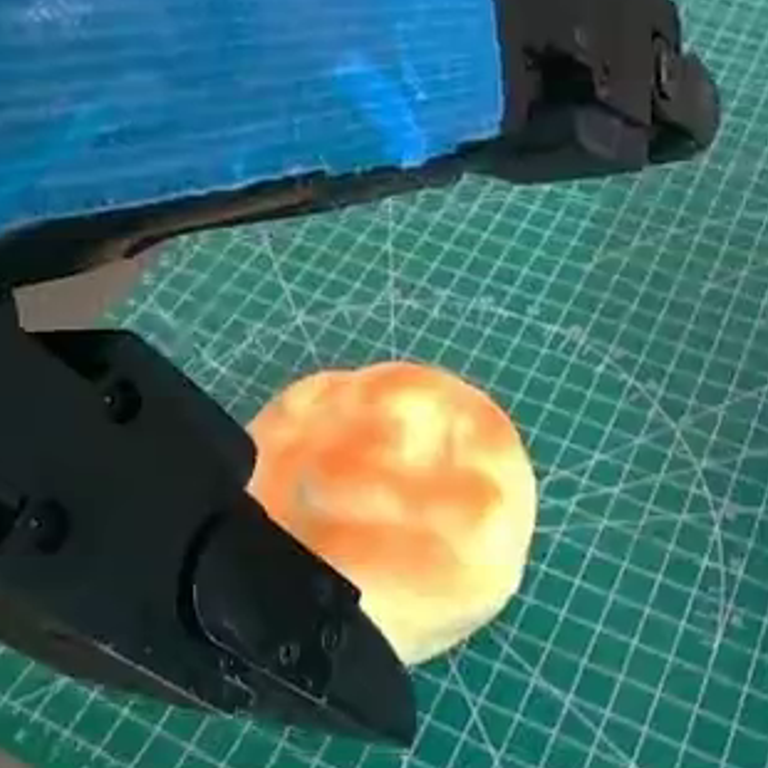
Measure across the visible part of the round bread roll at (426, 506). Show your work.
Physical size ~ 7.4 cm
Edge pixels: (308, 377), (508, 597)
Size in the image = sqrt((508 - 308)**2 + (597 - 377)**2) = 297 px
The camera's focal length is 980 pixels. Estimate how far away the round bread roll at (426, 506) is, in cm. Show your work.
Depth = focal length * physical size / size in the image = 980 * 7.4 / 297 = 24.4 cm
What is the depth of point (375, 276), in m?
0.33
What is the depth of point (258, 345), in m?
0.31
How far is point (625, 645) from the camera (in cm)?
24.4
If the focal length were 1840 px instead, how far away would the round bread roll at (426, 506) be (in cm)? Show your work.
Depth = focal length * physical size / size in the image = 1840 * 7.4 / 297 = 45.8 cm
